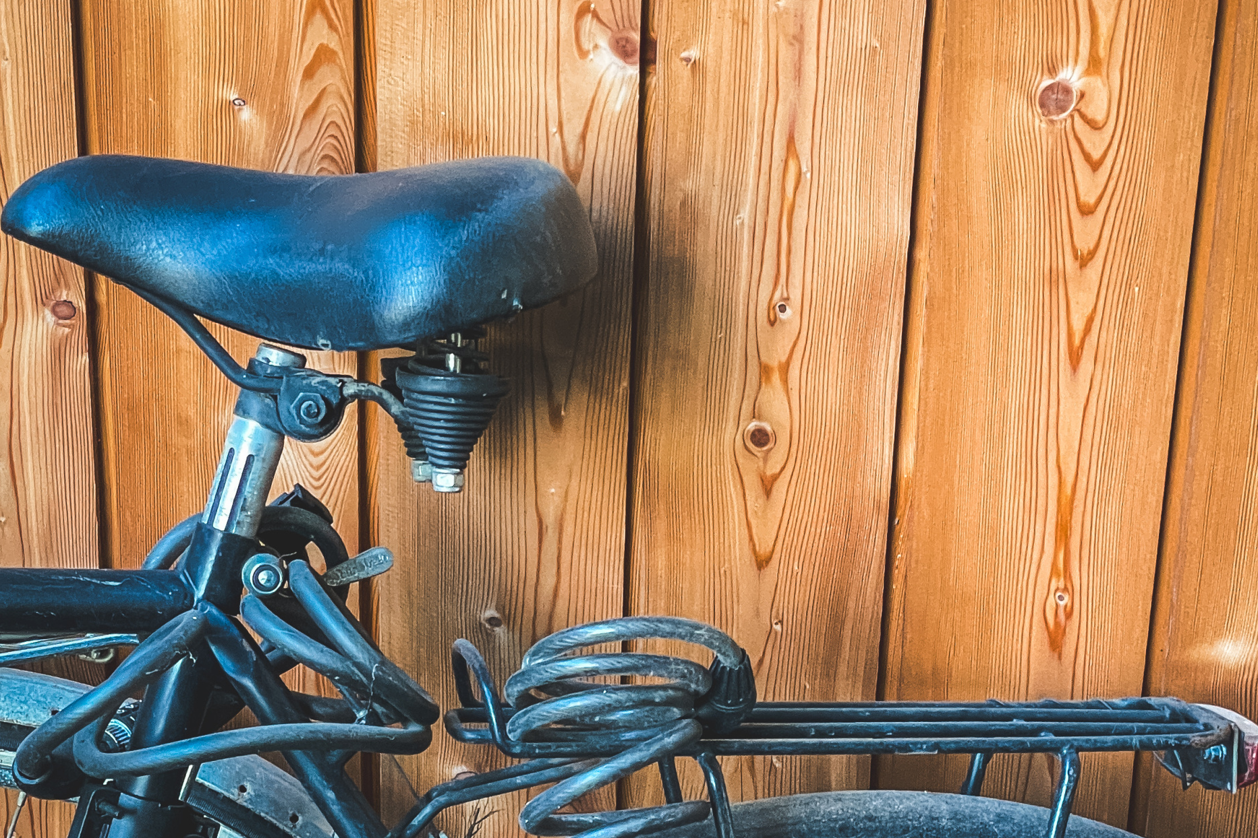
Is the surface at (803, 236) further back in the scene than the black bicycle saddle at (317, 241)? yes
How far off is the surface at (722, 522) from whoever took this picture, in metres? 1.128 m
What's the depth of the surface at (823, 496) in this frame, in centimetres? 112.2 cm
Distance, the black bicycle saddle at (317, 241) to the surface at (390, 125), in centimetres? 18.9 cm
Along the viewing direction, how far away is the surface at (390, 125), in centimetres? 108.7 cm
